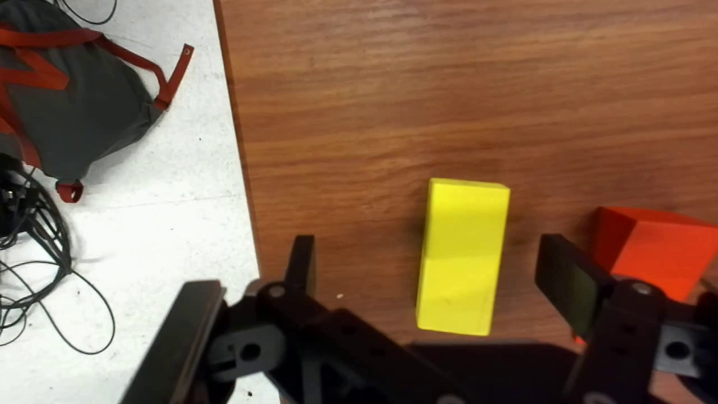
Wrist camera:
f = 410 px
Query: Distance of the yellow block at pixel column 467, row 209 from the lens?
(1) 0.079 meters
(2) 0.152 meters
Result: (2)
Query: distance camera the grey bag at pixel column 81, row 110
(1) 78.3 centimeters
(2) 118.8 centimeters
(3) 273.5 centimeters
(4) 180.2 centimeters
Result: (1)
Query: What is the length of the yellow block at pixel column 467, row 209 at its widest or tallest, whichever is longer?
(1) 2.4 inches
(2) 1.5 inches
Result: (1)
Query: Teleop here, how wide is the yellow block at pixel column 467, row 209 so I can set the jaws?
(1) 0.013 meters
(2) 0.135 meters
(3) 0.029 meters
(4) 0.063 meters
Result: (3)
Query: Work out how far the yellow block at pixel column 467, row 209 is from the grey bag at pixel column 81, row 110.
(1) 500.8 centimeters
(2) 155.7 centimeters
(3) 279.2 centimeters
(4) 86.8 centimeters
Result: (4)
